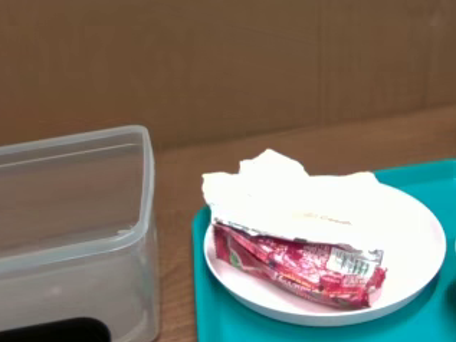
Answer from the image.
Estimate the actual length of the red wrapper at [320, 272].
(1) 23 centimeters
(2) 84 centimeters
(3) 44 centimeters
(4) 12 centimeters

(4)

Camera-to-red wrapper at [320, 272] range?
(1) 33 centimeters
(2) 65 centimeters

(1)

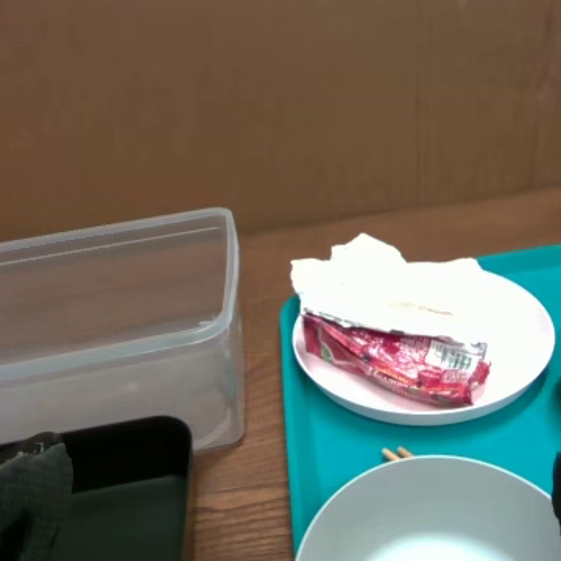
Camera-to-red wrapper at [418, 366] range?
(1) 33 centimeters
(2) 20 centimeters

(1)

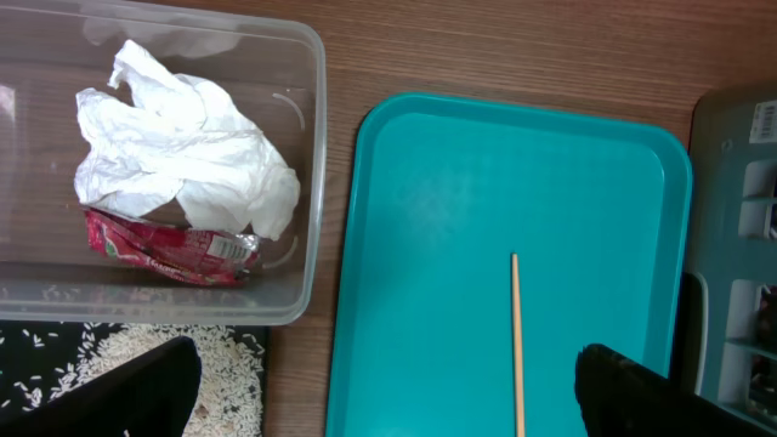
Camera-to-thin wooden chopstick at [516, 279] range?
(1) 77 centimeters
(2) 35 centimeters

(2)

